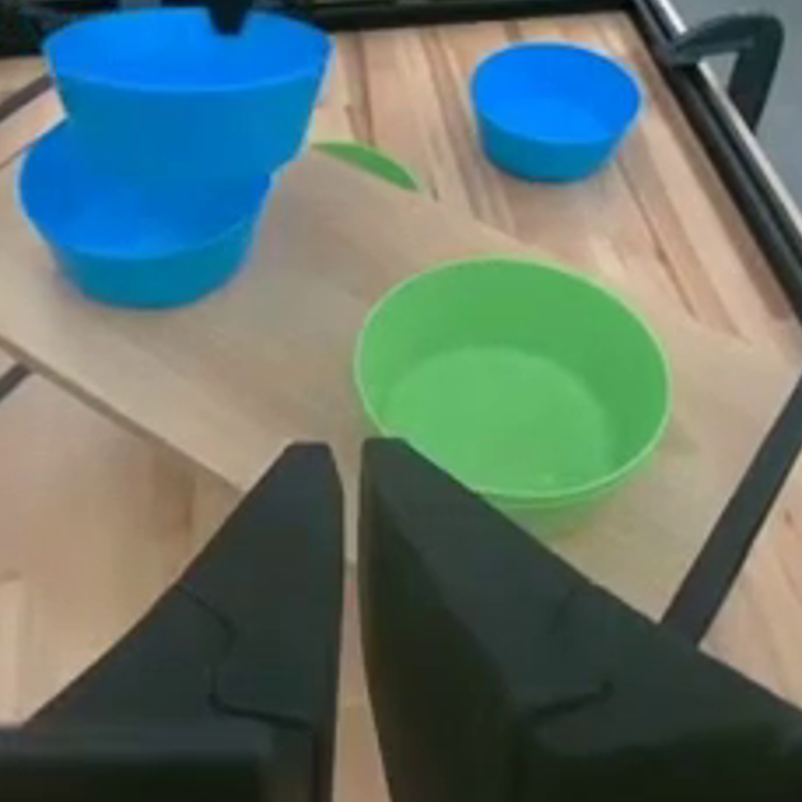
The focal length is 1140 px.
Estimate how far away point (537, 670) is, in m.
0.064
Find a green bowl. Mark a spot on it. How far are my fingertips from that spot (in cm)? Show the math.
Where the fingertips would meet: pixel (354, 487), depth ≈ 10.9 cm
Green bowl: pixel (513, 376), depth ≈ 47.5 cm
Ahead = object depth - fingertip depth = 47.5 - 10.9 = 36.6 cm
Right of the fingertips ≈ 10.2 cm
Down from the fingertips ≈ 1.6 cm
Total distance = sqrt(ahead^2 + right^2 + down^2) = sqrt(36.6^2 + 10.2^2 + 1.6^2) = 38.0 cm
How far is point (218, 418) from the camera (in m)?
0.493
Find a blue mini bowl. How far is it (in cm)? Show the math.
Location: (187, 96)
Edge pixels: (61, 94), (316, 94)
Size in pixels = 316 - 61 = 255 px
Physical size ≈ 10.3 cm
Distance = focal length * physical size / size in pixels = 1140 * 10.3 / 255 = 46.0 cm
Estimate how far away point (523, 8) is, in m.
0.948
